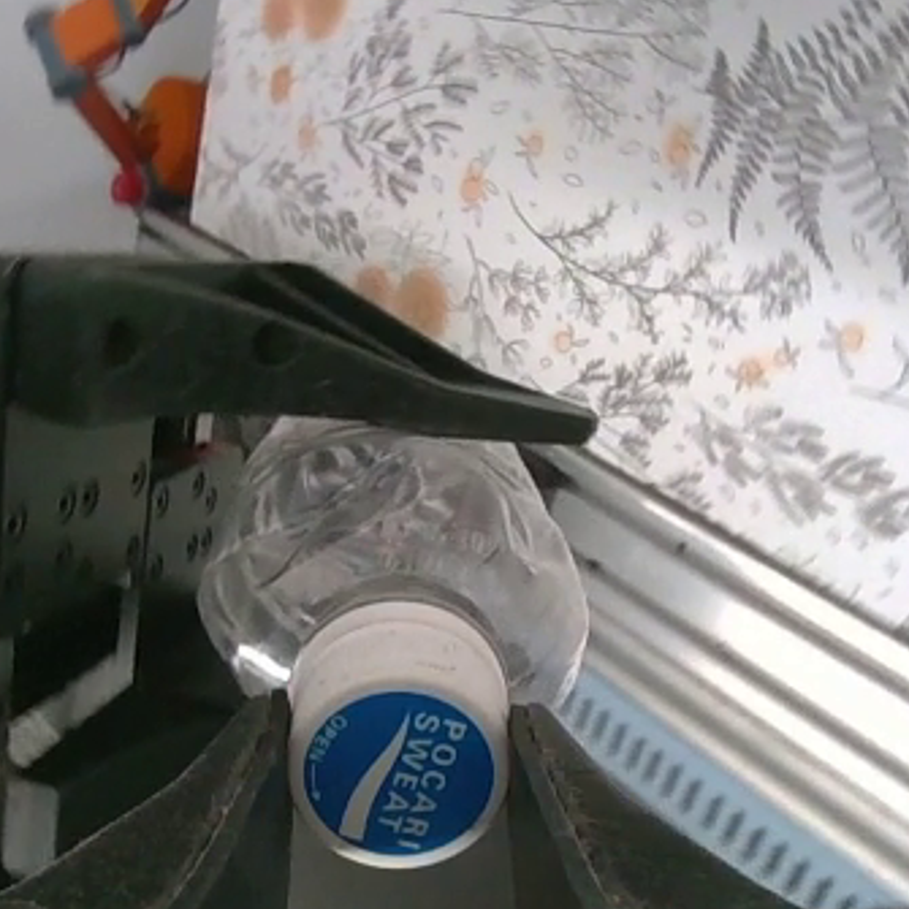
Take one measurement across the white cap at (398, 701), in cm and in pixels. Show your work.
Actual size: about 3.5 cm
Endpoints: (398, 601), (398, 866)
Apparent size = 866 - 601 = 265 px
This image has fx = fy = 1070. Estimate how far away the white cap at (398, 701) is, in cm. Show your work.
Depth = focal length * actual size / apparent size = 1070 * 3.5 / 265 = 14.1 cm
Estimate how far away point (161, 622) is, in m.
0.23
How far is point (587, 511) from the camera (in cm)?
49.3
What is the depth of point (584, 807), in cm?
10.2
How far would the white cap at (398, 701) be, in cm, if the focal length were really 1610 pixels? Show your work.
Depth = focal length * actual size / apparent size = 1610 * 3.5 / 265 = 21.3 cm
